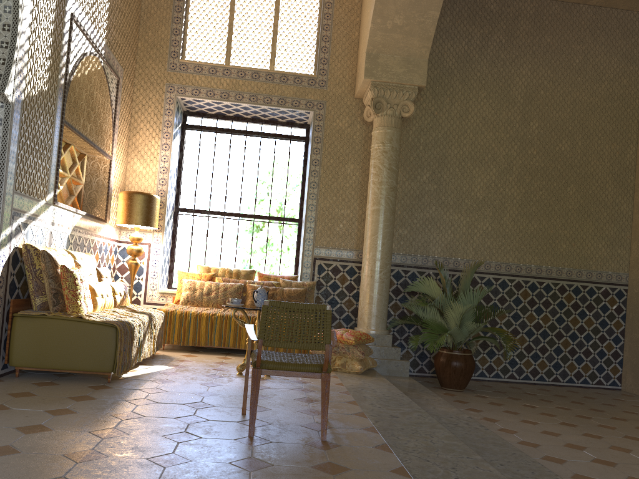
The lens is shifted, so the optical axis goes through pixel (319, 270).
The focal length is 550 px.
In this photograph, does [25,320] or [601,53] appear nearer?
[25,320]

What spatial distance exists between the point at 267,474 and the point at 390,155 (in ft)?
25.9

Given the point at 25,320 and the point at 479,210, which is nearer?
the point at 25,320

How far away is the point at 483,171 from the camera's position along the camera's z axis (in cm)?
1180

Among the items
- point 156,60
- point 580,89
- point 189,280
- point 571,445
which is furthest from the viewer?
point 580,89

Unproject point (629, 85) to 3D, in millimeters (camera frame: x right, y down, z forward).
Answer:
(6819, -4065, 12161)

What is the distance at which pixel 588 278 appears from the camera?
11980 millimetres

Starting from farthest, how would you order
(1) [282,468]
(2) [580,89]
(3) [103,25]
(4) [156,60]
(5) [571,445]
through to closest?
(2) [580,89]
(4) [156,60]
(3) [103,25]
(5) [571,445]
(1) [282,468]

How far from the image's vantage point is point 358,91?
36.7ft

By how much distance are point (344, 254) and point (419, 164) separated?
2492 mm

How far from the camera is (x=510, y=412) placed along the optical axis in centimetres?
865

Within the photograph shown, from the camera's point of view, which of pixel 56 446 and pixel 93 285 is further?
pixel 93 285

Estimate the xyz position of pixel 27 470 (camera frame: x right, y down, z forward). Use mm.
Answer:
(-1919, 1318, 3634)

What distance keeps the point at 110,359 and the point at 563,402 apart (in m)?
7.75

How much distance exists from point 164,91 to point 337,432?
8564 millimetres

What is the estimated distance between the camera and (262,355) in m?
5.31

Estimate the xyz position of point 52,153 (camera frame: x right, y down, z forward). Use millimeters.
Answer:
(-3573, -1571, 7401)

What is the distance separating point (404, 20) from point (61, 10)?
5.83 metres

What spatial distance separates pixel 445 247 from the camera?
11.7 m

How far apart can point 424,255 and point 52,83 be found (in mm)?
7529

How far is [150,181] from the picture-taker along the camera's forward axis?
11.1m

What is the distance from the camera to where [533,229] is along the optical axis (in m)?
11.9

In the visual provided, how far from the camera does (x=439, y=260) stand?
11.7m
